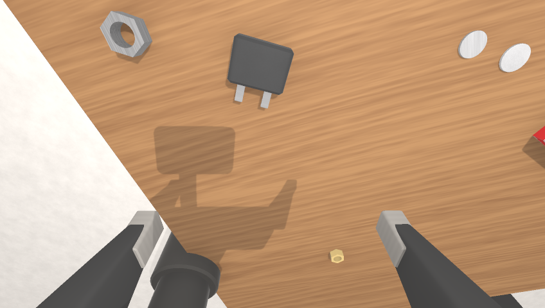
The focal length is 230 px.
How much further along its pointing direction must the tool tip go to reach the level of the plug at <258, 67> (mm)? 103 millimeters
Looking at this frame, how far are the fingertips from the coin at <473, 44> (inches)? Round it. 8 inches
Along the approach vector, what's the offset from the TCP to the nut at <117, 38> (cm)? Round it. 11 centimeters
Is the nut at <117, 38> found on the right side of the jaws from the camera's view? No
